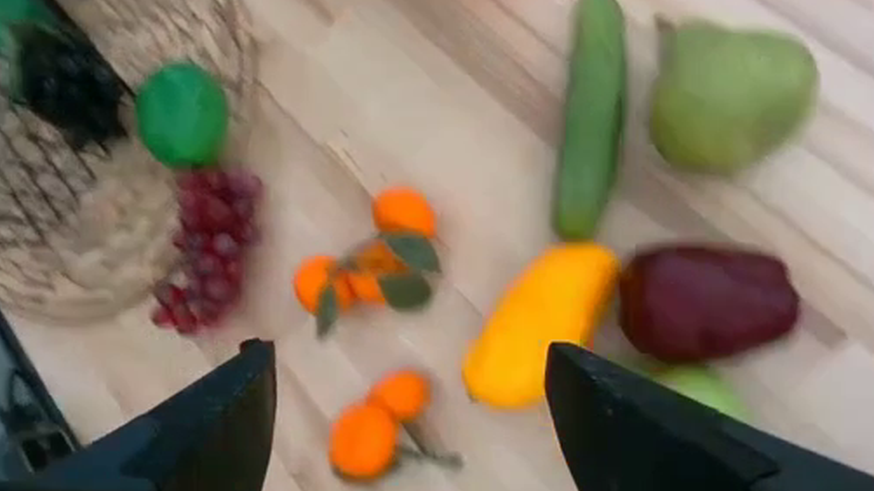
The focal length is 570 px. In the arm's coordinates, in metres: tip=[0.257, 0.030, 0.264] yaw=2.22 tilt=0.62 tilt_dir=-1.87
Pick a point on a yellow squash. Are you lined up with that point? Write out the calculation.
Yellow squash: at (554, 300)
Spot straight below the gripper: (547, 349)
Offset right in the picture ≈ 0.009 m
Offset up in the picture ≈ 0.028 m
Picture right, in the arm's axes = (cos(yaw), sin(yaw)) = (cos(2.22), sin(2.22)) = (-0.605, 0.797)
Picture up, in the arm's axes = (-sin(yaw), cos(yaw)) = (-0.797, -0.605)
Move = offset right × picture right + offset up × picture up = 0.009 × (-0.605, 0.797) + 0.028 × (-0.797, -0.605) = (-0.028, -0.010) m
Target = tip + move = (0.257, 0.030) + (-0.028, -0.010) = (0.229, 0.020) m
Length of the move = √((-0.028)² + (-0.010)²) = 0.030 m
Lined up (within 0.02 m)? 0.030 ≥ 0.02, so no
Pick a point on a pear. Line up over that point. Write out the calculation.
Pear: at (737, 86)
Spot straight below the gripper: (547, 349)
Offset right in the picture ≈ 0.102 m
Offset up in the picture ≈ 0.133 m
Picture right, in the arm's axes = (cos(yaw), sin(yaw)) = (cos(2.22), sin(2.22)) = (-0.605, 0.797)
Picture up, in the arm's axes = (-sin(yaw), cos(yaw)) = (-0.797, -0.605)
Move = offset right × picture right + offset up × picture up = 0.102 × (-0.605, 0.797) + 0.133 × (-0.797, -0.605) = (-0.168, 0.001) m
Target = tip + move = (0.257, 0.030) + (-0.168, 0.001) = (0.089, 0.031) m
Length of the move = √((-0.168)² + 0.001²) = 0.168 m
Lined up before moving (within 0.02 m)? 0.168 ≥ 0.02, so no
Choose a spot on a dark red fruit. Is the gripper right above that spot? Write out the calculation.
Dark red fruit: at (709, 298)
Spot straight below the gripper: (547, 349)
Offset right in the picture ≈ 0.085 m
Offset up in the picture ≈ 0.027 m
Picture right, in the arm's axes = (cos(yaw), sin(yaw)) = (cos(2.22), sin(2.22)) = (-0.605, 0.797)
Picture up, in the arm's axes = (-sin(yaw), cos(yaw)) = (-0.797, -0.605)
Move = offset right × picture right + offset up × picture up = 0.085 × (-0.605, 0.797) + 0.027 × (-0.797, -0.605) = (-0.073, 0.051) m
Target = tip + move = (0.257, 0.030) + (-0.073, 0.051) = (0.184, 0.081) m
Length of the move = √((-0.073)² + 0.051²) = 0.089 m
Lined up (within 0.02 m)? 0.089 ≥ 0.02, so no
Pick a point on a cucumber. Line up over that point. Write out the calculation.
Cucumber: at (592, 94)
Spot straight below the gripper: (547, 349)
Offset right in the picture ≈ 0.035 m
Offset up in the picture ≈ 0.153 m
Picture right, in the arm's axes = (cos(yaw), sin(yaw)) = (cos(2.22), sin(2.22)) = (-0.605, 0.797)
Picture up, in the arm's axes = (-sin(yaw), cos(yaw)) = (-0.797, -0.605)
Move = offset right × picture right + offset up × picture up = 0.035 × (-0.605, 0.797) + 0.153 × (-0.797, -0.605) = (-0.143, -0.065) m
Target = tip + move = (0.257, 0.030) + (-0.143, -0.065) = (0.114, -0.035) m
Length of the move = √((-0.143)² + (-0.065)²) = 0.157 m
Lined up before moving (within 0.02 m)? 0.157 ≥ 0.02, so no
